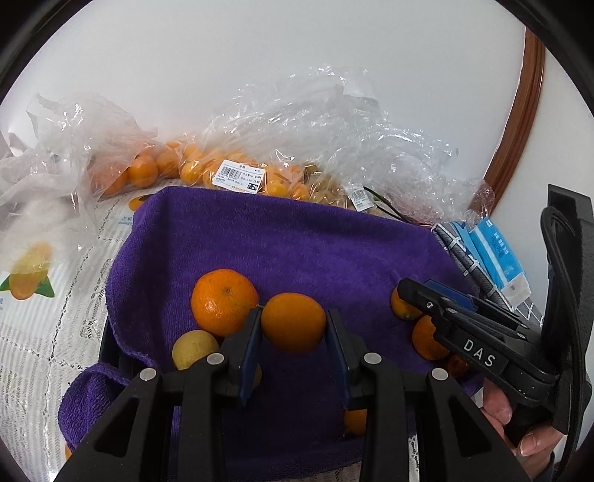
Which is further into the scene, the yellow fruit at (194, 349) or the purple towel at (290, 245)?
The purple towel is the farther one.

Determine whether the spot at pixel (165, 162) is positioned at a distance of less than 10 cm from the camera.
nope

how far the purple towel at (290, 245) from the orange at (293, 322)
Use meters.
0.121 m

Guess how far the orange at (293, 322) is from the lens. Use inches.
Estimated at 4.1 in.

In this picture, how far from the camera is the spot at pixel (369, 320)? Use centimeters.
About 17.7 cm from the camera.

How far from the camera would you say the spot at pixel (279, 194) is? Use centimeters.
25.5 cm, roughly.

